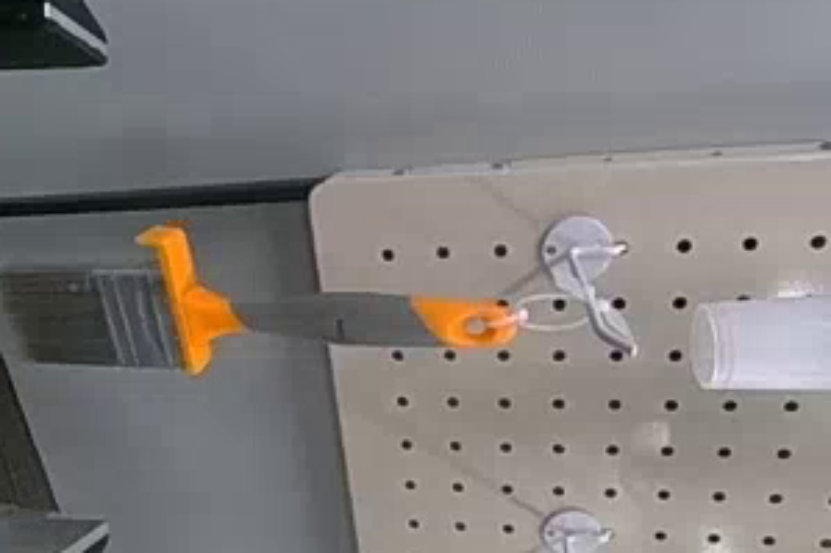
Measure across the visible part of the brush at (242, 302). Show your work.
Physical size: about 22.4 cm
Edge pixels: (0, 288), (516, 318)
Apparent size = sqrt((516 - 0)^2 + (318 - 288)^2) = 517 px
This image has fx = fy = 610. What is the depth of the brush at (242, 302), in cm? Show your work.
Distance from the camera = focal length * physical size / apparent size = 610 * 22.4 / 517 = 26.4 cm
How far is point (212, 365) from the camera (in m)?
0.398
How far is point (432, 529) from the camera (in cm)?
37.4
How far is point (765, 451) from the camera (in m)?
0.317
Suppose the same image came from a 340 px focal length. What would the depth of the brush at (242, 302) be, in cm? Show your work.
Distance from the camera = focal length * physical size / apparent size = 340 * 22.4 / 517 = 14.7 cm
